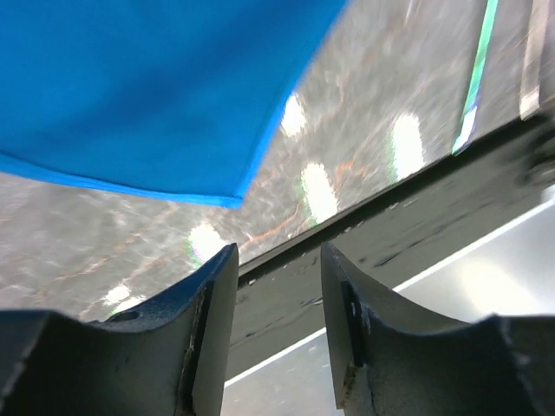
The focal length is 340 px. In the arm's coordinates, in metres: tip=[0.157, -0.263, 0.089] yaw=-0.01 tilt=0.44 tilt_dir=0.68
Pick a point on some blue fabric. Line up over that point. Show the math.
Blue fabric: at (153, 99)
Going straight down, the gripper lands at: (234, 169)
Gap right in the picture ≈ -0.038 m
Gap up in the picture ≈ 0.050 m
Picture right, in the arm's axes = (cos(yaw), sin(yaw)) = (cos(-0.01), sin(-0.01)) = (1.000, -0.010)
Picture up, in the arm's axes = (-sin(yaw), cos(yaw)) = (0.010, 1.000)
Move = gap right * picture right + gap up * picture up = -0.038 * (1.000, -0.010) + 0.050 * (0.010, 1.000) = (-0.037, 0.050) m
New position = tip + move = (0.157, -0.263) + (-0.037, 0.050) = (0.120, -0.213) m
Length of the move = sqrt((-0.037)^2 + 0.050^2) = 0.062 m
Already lined up (within 0.02 m)? 0.062 >= 0.02, so no
